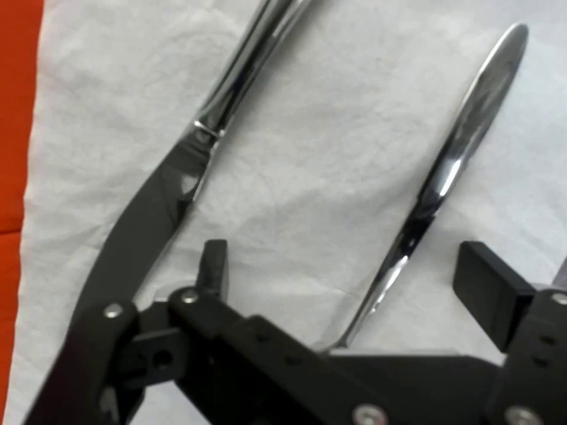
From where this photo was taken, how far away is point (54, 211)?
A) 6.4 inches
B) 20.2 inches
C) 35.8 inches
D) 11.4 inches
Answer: A) 6.4 inches
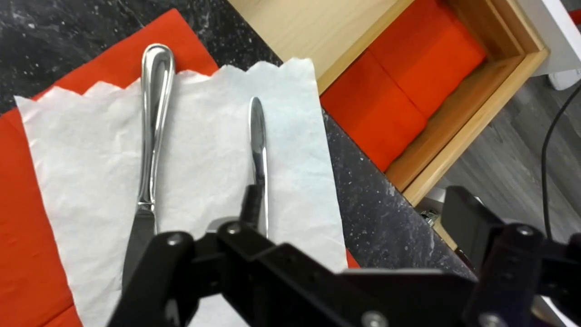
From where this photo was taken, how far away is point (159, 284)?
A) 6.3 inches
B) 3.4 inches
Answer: B) 3.4 inches
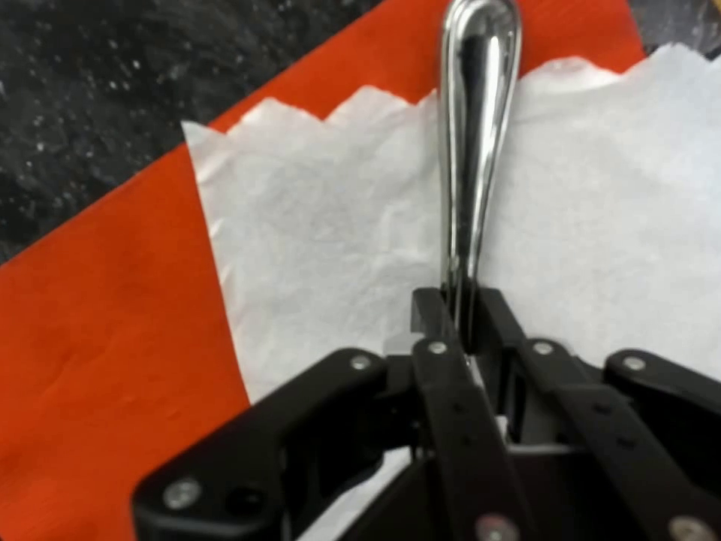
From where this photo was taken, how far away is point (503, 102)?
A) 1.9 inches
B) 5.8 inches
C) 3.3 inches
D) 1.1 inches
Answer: B) 5.8 inches
